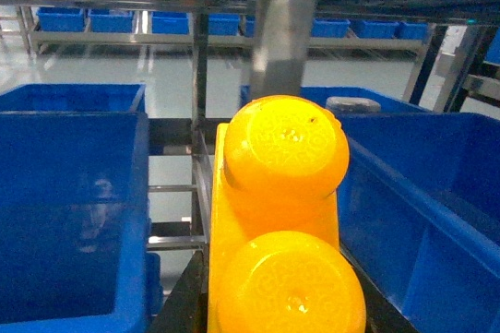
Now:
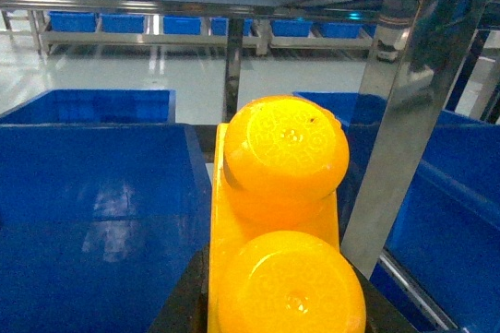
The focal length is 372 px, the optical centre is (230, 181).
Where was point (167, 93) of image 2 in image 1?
[137, 87]
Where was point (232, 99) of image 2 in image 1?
[201, 92]
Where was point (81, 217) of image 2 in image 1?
[44, 201]
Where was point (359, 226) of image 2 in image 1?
hidden
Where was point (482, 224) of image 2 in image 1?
[396, 198]
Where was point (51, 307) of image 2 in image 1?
[4, 280]
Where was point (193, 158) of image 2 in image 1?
[138, 141]
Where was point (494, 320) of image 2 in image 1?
[407, 286]
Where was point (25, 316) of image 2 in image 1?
out of view
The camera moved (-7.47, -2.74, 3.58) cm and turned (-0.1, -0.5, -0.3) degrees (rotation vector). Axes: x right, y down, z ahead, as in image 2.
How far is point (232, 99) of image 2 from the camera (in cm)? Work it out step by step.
Same point in image 1: (201, 92)
Lens distortion: small
With the camera's turn undone = (201, 92) rotated by (0.1, 0.5, 0.3) degrees = (205, 91)
Disparity in x = 205 - 232 = -27 px
Pixels from centre = 205 - 230 = -25 px
Depth = (focal length * move right - pixels from centre * move ahead) / disparity = (372 * (-7.47) - (-25) * 3.58) / (-27) = (-2778.84 - (-89.5)) / (-27) = -2689.34 / (-27) = 99.6 cm
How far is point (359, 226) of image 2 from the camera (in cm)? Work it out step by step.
Same point in image 1: hidden, so can't triangulate
Depth by eye ~ 26.7 cm
